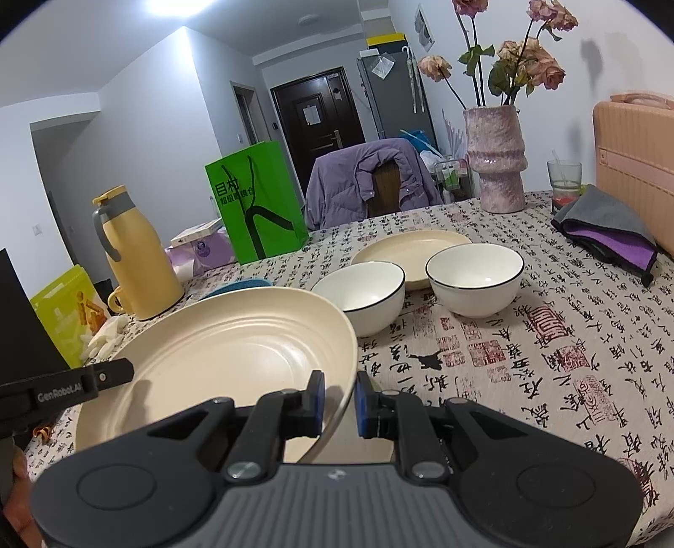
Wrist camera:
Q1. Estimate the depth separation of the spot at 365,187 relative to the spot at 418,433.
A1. About 1210 mm.

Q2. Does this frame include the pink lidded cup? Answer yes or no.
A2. No.

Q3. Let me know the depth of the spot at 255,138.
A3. The camera is 3604 mm from the spot at 255,138.

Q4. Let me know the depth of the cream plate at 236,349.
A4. 205 mm or so.

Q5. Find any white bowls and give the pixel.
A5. 474,278

